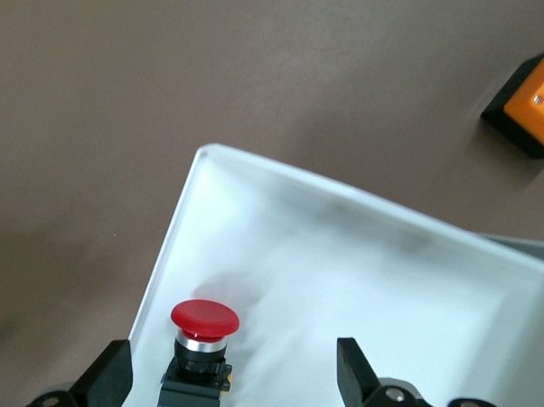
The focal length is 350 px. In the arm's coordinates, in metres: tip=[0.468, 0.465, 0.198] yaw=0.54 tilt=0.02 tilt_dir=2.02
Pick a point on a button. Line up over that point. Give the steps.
Button: at (202, 342)
Where the gripper would land: (236, 323)
Gap right in the picture ≈ -0.018 m
Gap up in the picture ≈ -0.008 m
Picture right, in the arm's axes = (cos(yaw), sin(yaw)) = (cos(0.54), sin(0.54)) = (0.858, 0.514)
Picture up, in the arm's axes = (-sin(yaw), cos(yaw)) = (-0.514, 0.858)
Move = gap right × picture right + gap up × picture up = -0.018 × (0.858, 0.514) + (-0.008) × (-0.514, 0.858) = (-0.011, -0.016) m
Target = tip + move = (0.468, 0.465) + (-0.011, -0.016) = (0.457, 0.449) m
Distance to move = √((-0.011)² + (-0.016)²) = 0.019 m
Already lined up (within 0.02 m)? 0.019 < 0.02, so yes
